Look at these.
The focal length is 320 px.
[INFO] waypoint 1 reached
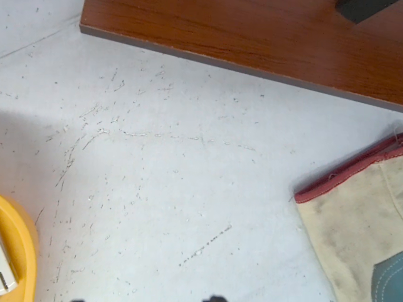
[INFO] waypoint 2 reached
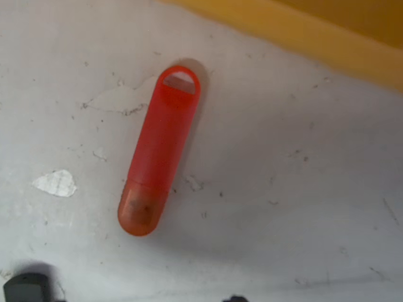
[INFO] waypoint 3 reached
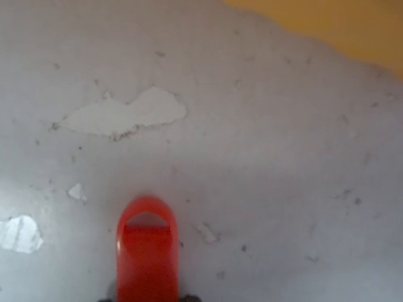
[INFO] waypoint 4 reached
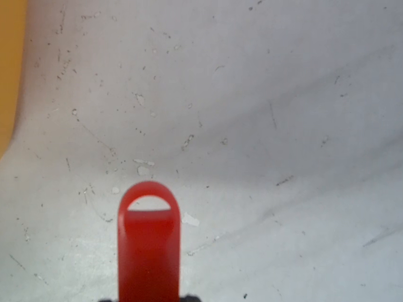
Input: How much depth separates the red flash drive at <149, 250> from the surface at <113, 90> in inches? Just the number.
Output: 3.4
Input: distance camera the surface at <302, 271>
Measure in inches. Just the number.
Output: 7.5
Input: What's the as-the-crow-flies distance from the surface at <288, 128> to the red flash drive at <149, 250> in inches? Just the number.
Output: 4.8
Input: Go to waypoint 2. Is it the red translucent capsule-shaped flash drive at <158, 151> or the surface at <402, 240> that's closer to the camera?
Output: red translucent capsule-shaped flash drive at <158, 151>
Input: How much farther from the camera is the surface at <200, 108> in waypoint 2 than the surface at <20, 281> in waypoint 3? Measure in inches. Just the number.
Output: 1.5
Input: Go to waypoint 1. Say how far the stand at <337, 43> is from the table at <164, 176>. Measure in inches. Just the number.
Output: 7.5
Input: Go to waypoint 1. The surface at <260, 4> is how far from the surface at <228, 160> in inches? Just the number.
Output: 5.2
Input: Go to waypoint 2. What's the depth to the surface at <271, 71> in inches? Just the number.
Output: 5.0
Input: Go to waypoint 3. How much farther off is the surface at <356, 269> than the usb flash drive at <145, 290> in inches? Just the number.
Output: 0.8
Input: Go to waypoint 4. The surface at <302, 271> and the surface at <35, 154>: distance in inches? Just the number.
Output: 6.3
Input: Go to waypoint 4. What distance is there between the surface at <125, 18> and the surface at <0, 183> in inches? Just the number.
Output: 4.3
